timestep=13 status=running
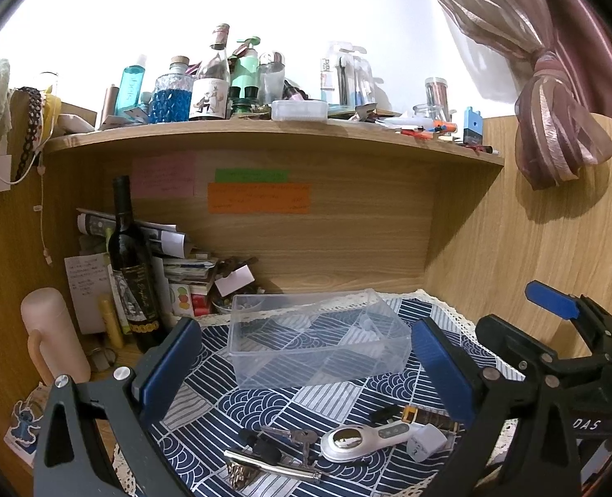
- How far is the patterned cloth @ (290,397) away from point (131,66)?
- 58.2 cm
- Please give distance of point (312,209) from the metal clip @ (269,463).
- 45.1 cm
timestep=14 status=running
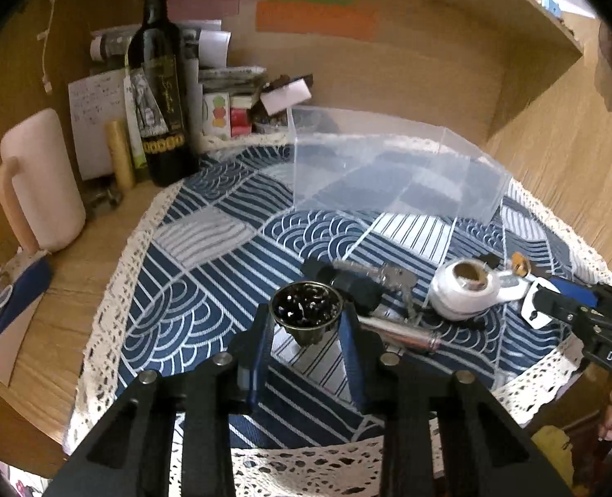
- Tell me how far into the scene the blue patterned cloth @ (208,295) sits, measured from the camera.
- 15.4 cm
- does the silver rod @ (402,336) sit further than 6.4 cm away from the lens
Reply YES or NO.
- YES
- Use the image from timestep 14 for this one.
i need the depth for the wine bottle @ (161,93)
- 20.4 cm
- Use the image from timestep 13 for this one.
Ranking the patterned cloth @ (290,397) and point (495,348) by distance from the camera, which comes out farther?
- The patterned cloth @ (290,397)
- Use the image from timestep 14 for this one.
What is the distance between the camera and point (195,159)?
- 29.9 cm
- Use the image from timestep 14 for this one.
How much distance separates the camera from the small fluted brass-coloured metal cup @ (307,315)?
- 12.1 cm
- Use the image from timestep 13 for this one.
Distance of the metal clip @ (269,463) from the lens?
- 18.0 cm
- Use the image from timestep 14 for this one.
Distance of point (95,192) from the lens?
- 25.9 cm
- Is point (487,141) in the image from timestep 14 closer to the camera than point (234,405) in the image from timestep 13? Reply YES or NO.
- NO
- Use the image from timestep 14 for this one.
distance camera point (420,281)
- 18.5 cm
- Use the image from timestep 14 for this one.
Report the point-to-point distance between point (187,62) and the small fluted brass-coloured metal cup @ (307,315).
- 31.8 cm
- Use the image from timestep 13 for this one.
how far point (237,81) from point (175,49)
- 22.8 cm
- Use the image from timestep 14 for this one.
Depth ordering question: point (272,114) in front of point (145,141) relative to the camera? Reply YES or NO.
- NO
